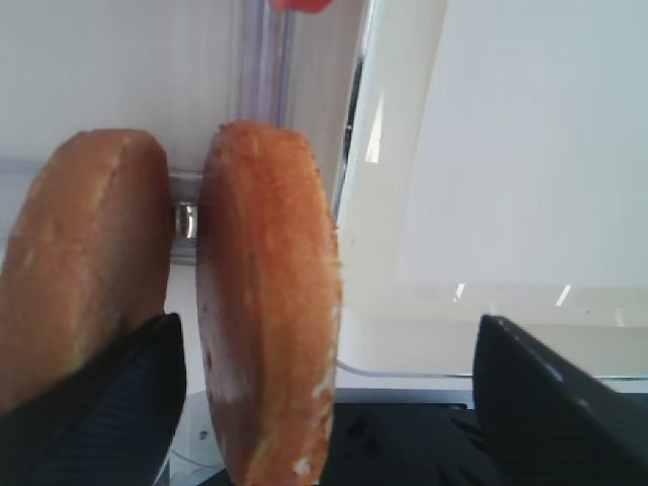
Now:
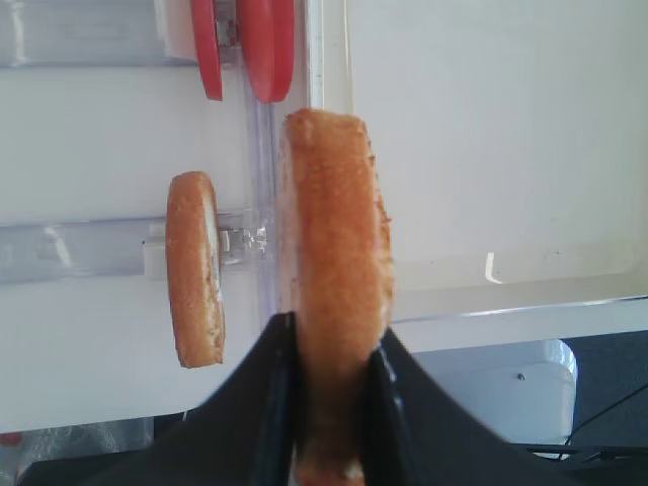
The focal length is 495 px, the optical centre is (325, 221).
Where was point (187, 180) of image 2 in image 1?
[81, 168]
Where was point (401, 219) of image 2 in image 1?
[471, 223]
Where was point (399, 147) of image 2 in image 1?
[503, 111]
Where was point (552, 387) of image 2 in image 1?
hidden
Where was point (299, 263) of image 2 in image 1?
moved
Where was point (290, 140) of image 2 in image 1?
moved
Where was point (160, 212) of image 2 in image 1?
hidden
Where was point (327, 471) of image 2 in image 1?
moved
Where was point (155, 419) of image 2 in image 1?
hidden
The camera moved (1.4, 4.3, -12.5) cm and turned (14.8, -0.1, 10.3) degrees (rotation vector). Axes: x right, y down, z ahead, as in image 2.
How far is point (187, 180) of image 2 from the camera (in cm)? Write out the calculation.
In image 1: (81, 168)
Lens distortion: small
Corrected for the turn = (81, 168) rotated by (-14.8, 0.1, -10.3) degrees = (84, 341)
Disparity in y = 341 - 180 = 161 px
Pixels from centre = 341 - 221 = 120 px
Depth = (focal length * move down - pixels from centre * move ahead) / disparity = (495 * 4.3 - 120 * (-12.5)) / 161 = (2128.5 - (-1500)) / 161 = 3628.5 / 161 = 22.5 cm
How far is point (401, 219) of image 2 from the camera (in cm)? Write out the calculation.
In image 1: (471, 223)
Lens distortion: small
Corrected for the turn = (471, 223) rotated by (-14.8, 0.1, -10.3) degrees = (486, 326)
Disparity in y = 326 - 219 = 107 px
Pixels from centre = 326 - 221 = 105 px
Depth = (focal length * move down - pixels from centre * move ahead) / disparity = (495 * 4.3 - 105 * (-12.5)) / 107 = (2128.5 - (-1312.5)) / 107 = 3441 / 107 = 32.2 cm
